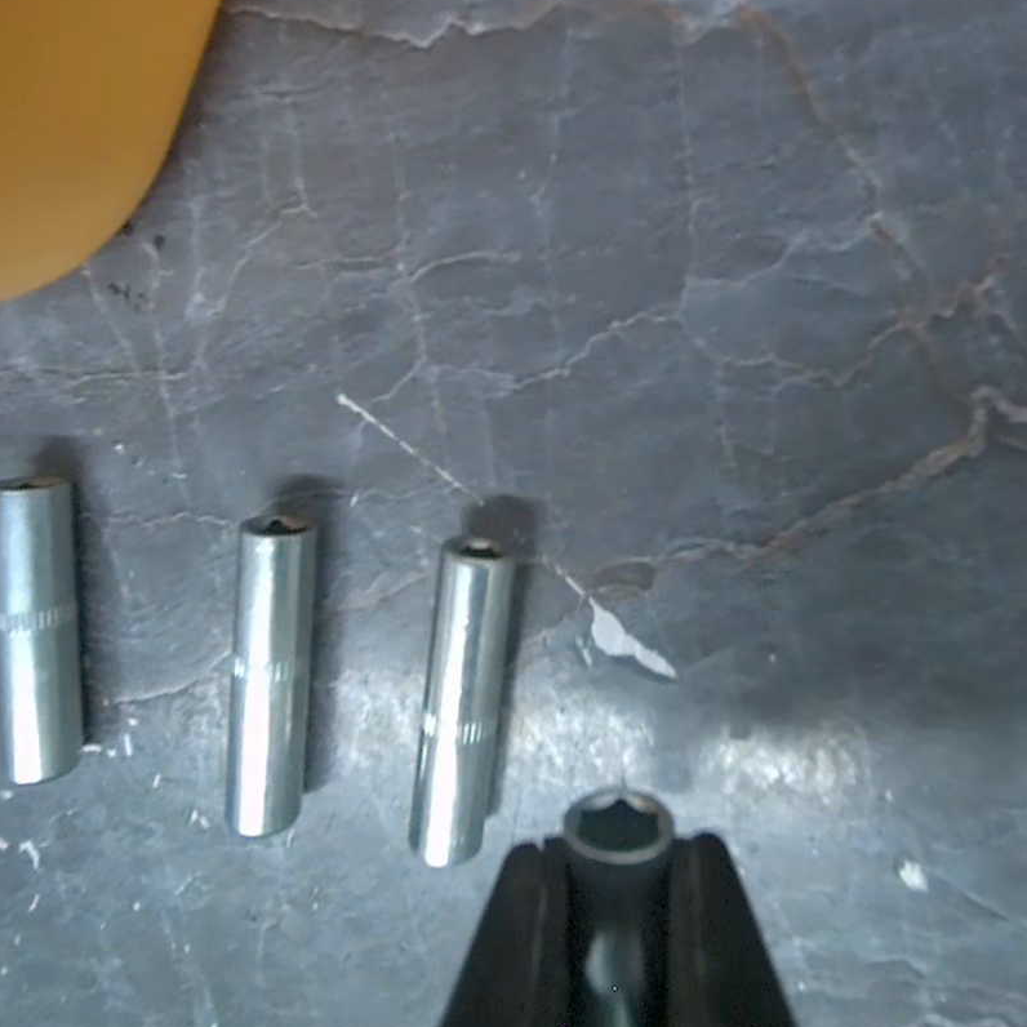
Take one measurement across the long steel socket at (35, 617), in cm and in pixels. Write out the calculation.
Actual span ≈ 4.7 cm
Opposite edges: (29, 479), (43, 779)
Apparent span = √((43 - 29)² + (779 - 479)²) = 300 px
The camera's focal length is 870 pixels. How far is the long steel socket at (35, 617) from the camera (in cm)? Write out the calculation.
Distance from the camera = focal length × actual span / apparent span = 870 × 4.7 / 300 = 13.6 cm
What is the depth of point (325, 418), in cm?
14.1
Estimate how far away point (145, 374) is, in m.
0.14
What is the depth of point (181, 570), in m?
0.15
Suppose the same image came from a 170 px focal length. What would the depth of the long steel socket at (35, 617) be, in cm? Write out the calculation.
Distance from the camera = focal length × actual span / apparent span = 170 × 4.7 / 300 = 2.7 cm
